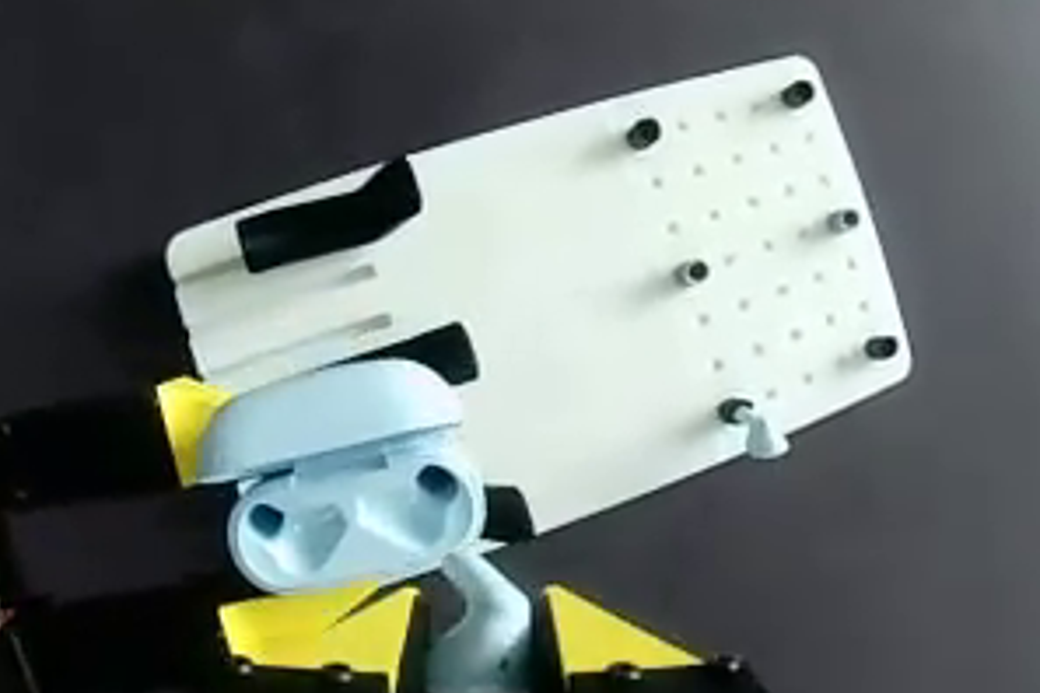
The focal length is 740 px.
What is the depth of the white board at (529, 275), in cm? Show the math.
Real size ~ 15.8 cm
Endpoints: (485, 136), (604, 510)
Size in pixels = sqrt((604 - 485)**2 + (510 - 136)**2) = 392 px
Distance from the camera = focal length * real size / size in pixels = 740 * 15.8 / 392 = 29.8 cm
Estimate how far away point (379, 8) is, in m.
0.30
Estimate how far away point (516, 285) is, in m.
0.29
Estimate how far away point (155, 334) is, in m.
0.28
